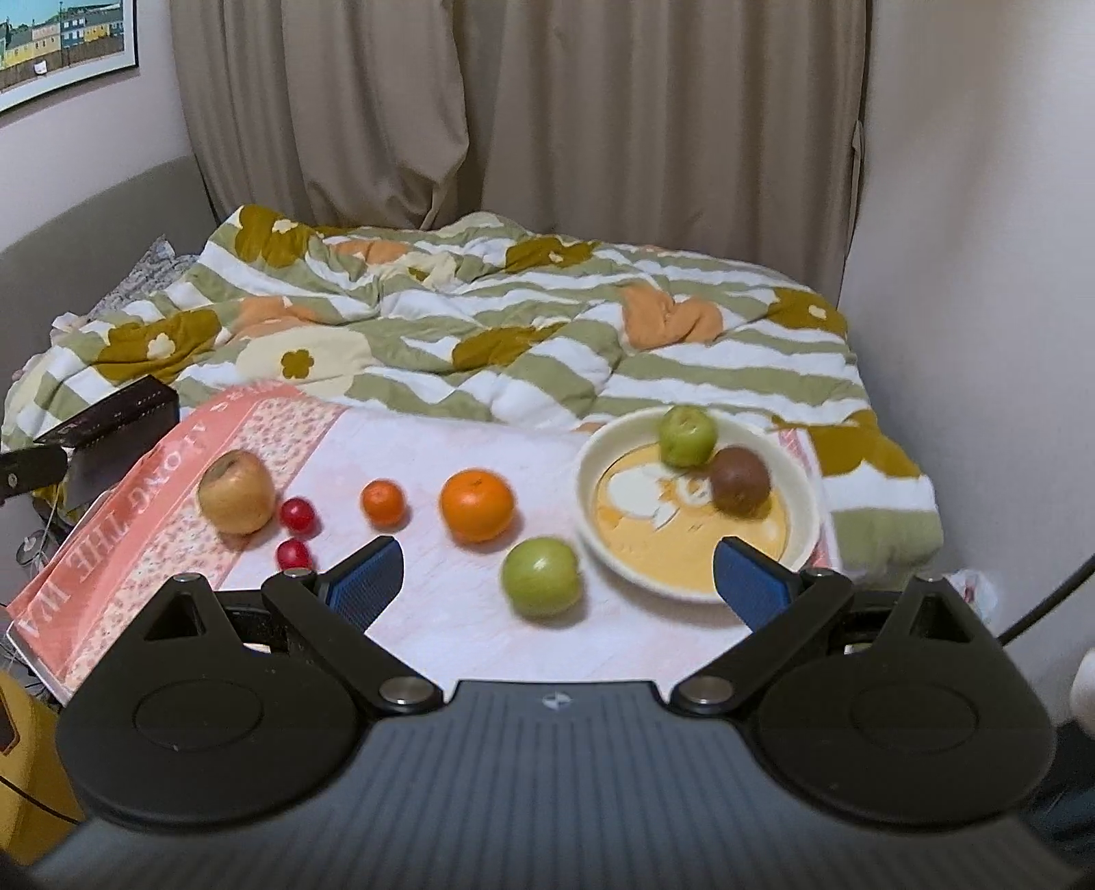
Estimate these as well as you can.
**Question:** width of the big orange seen at (477, 498) more than 0.033m?
**Answer:** Yes.

**Question:** what move in the camera's directions, left/right, up/down and forward/back, gets the green apple seen at (541, 582) to where the big orange seen at (477, 498) is?
**Answer:** Left by 0.048m; up by 0.046m; forward by 0.053m.

